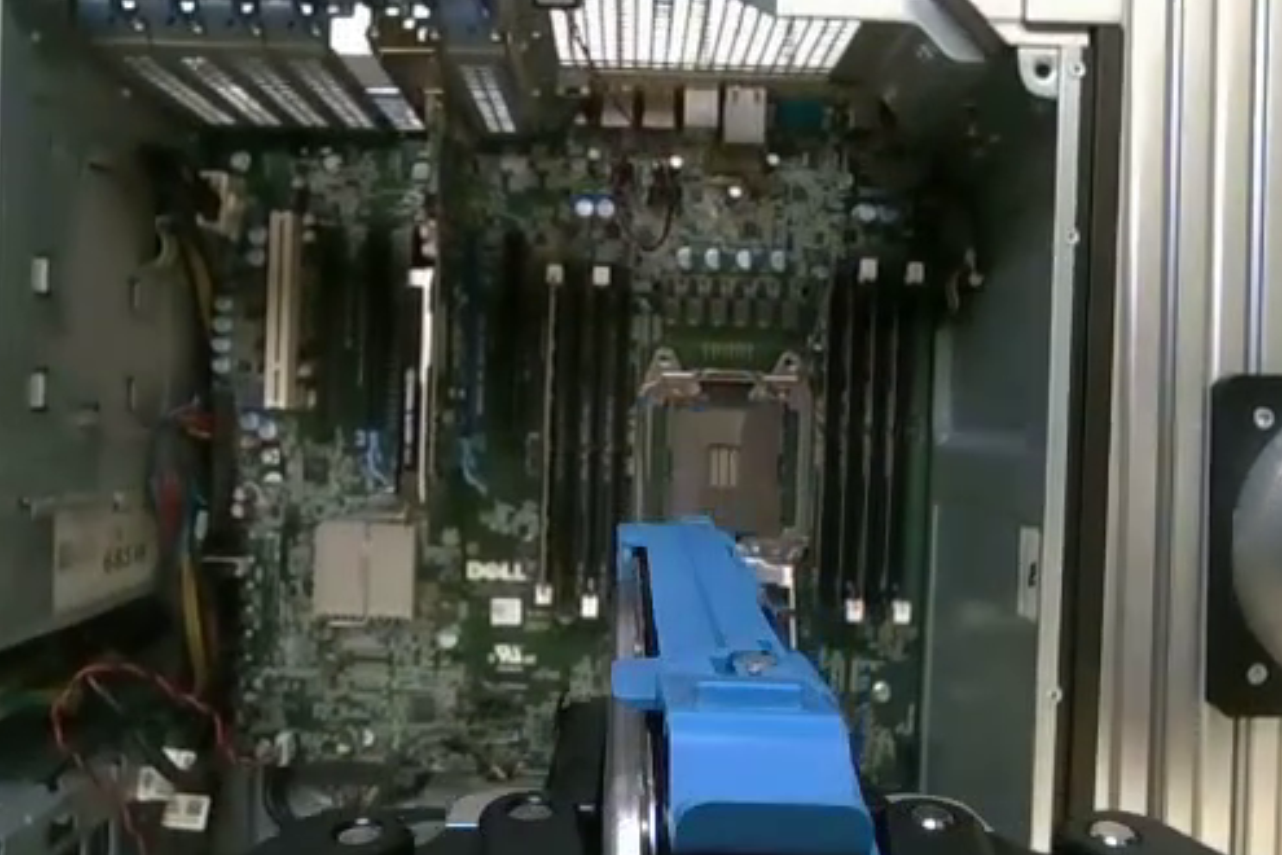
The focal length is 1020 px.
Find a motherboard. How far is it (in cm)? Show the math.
Position in the image: (493, 356)
Endpoints: (230, 460), (924, 451)
Span in pixels = √((924 − 230)² + (460 − 451)²) = 694 px
Real span ≈ 31.4 cm
Distance from the camera = focal length × real span ÷ span in pixels = 1020 × 31.4 ÷ 694 = 46.1 cm
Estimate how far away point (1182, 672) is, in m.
0.483
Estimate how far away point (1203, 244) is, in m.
0.475
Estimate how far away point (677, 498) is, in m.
0.457
